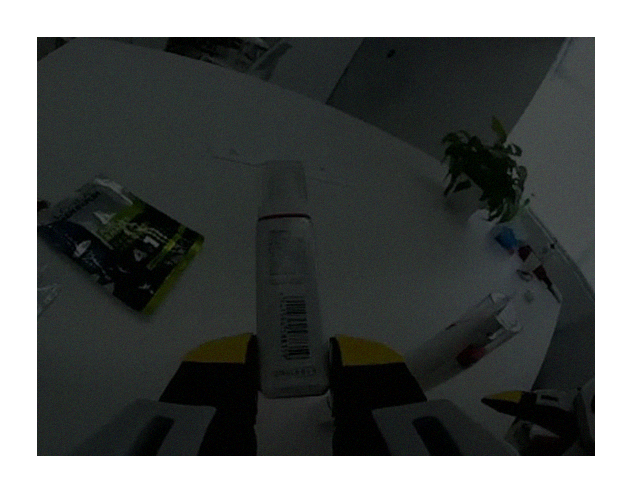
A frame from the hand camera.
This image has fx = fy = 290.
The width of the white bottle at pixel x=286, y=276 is 27 millimetres.
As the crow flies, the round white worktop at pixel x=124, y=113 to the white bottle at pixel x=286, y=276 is 464 millimetres.
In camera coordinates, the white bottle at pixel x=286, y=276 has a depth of 119 millimetres.
